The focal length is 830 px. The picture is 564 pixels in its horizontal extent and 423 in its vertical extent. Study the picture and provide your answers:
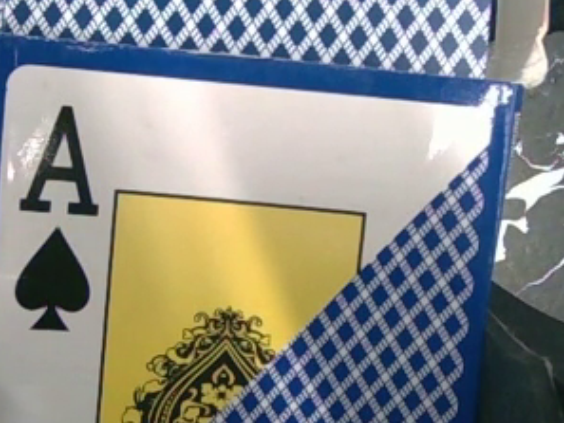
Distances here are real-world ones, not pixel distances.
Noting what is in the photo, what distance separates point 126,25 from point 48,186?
22mm

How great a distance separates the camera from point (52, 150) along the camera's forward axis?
0.098 m

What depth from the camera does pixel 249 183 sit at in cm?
10.0

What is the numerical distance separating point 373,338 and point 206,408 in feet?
0.073

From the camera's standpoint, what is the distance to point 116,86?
3.84 inches

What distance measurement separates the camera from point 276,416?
4.07 inches

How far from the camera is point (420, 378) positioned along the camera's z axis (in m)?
0.104

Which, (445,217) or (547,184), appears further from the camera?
(547,184)

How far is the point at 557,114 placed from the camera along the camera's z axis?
0.229 meters

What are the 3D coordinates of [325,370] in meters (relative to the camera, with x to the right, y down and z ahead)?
(0.005, 0.019, 0.103)

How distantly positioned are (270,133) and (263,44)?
0.011 m

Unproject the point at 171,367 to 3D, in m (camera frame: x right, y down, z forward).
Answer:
(-0.014, 0.019, 0.102)

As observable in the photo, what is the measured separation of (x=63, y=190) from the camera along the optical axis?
99 millimetres

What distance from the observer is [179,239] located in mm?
101

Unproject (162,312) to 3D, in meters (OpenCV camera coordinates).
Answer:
(-0.015, 0.012, 0.101)

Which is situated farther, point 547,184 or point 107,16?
point 547,184

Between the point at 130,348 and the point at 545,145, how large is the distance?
0.531ft

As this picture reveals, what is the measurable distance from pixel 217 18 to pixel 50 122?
2.4cm

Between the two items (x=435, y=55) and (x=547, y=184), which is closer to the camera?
(x=435, y=55)

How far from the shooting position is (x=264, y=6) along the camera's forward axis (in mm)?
101
